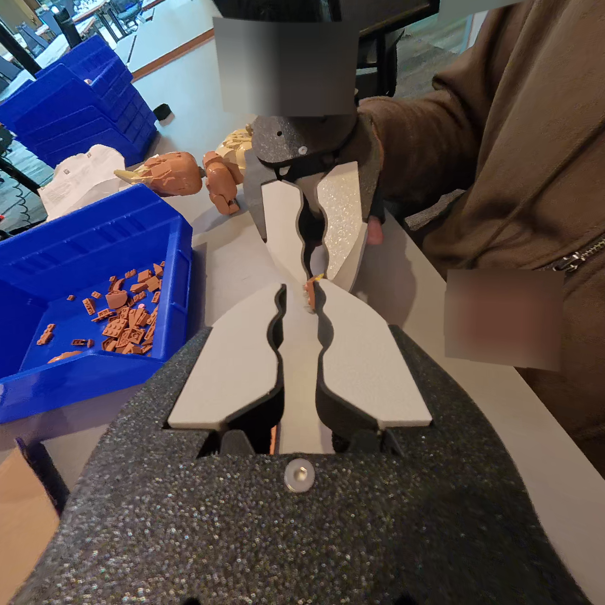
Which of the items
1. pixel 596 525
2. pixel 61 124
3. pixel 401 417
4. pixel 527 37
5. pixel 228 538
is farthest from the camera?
pixel 61 124

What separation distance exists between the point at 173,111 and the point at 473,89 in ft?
3.282

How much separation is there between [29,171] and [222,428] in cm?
492.4

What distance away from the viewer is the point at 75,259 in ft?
1.162

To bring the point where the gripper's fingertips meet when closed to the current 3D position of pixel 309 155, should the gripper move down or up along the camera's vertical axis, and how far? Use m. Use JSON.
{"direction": "up", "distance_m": 0.085}

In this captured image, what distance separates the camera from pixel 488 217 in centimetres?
24.0

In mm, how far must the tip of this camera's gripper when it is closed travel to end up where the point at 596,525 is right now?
218

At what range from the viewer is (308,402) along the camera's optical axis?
0.223 metres

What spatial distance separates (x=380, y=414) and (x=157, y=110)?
3.919 feet

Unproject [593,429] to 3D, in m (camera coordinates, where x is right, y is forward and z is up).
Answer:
(0.199, 0.174, -0.087)

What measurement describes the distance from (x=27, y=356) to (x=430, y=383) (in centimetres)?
51.3

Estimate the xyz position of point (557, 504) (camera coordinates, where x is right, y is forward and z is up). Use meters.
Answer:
(0.155, 0.154, -0.122)

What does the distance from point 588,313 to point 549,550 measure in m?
0.203

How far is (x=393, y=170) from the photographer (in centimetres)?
26.9

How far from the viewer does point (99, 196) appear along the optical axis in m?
0.498

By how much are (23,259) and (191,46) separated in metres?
1.521

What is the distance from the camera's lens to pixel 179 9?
1807 millimetres

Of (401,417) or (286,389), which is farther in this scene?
(286,389)

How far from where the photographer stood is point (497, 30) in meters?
0.237

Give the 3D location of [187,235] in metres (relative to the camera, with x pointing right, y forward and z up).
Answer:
(-0.150, 0.333, 0.088)

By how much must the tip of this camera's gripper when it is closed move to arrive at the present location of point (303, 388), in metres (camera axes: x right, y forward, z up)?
(0.002, 0.086, -0.087)

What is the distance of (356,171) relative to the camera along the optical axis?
15.5cm

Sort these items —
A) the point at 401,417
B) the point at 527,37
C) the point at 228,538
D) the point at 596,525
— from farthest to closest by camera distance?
1. the point at 527,37
2. the point at 596,525
3. the point at 401,417
4. the point at 228,538

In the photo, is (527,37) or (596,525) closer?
(596,525)

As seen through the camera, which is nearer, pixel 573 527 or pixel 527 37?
pixel 573 527

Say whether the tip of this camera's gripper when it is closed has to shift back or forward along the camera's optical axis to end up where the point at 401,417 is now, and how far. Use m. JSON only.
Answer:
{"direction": "back", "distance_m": 0.080}

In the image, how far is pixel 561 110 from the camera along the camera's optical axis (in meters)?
0.175
